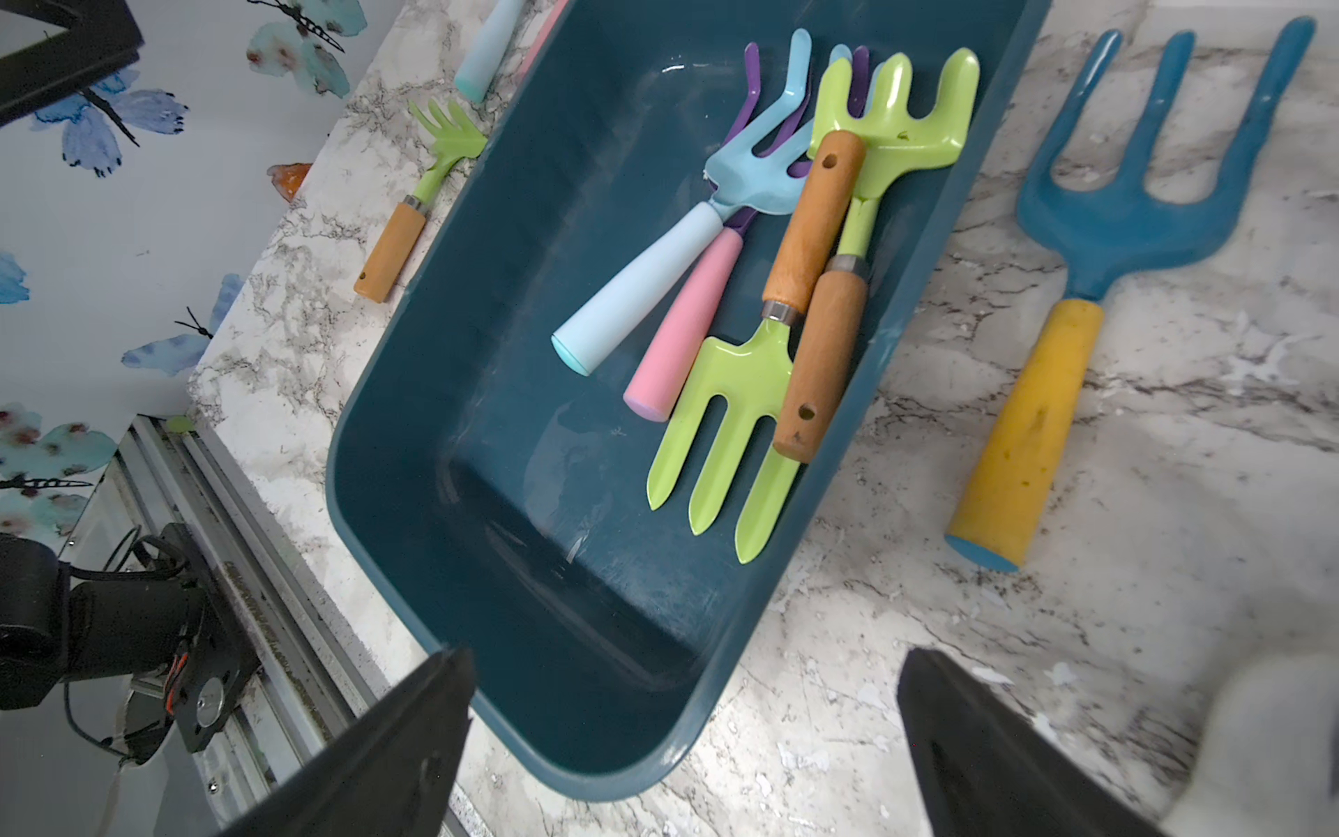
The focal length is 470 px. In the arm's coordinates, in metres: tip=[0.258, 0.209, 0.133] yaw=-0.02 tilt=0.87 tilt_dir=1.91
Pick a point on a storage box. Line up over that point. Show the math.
Storage box: pixel (449, 404)
Going straight down, the gripper lands at: (735, 657)
Gap right in the image ≈ -0.202 m
Gap up in the image ≈ 0.121 m
Image right, in the arm's axes = (cos(yaw), sin(yaw)) = (cos(-0.02), sin(-0.02)) = (1.000, -0.020)
Image up, in the arm's axes = (-sin(yaw), cos(yaw)) = (0.020, 1.000)
Move = gap right × image right + gap up × image up = -0.202 × (1.000, -0.020) + 0.121 × (0.020, 1.000) = (-0.200, 0.125) m
Goal = tip + move = (0.258, 0.209) + (-0.200, 0.125) = (0.058, 0.334) m
Distance to move = √((-0.200)² + 0.125²) = 0.236 m
Lined up before the move (within 0.02 m)? 0.236 ≥ 0.02, so no
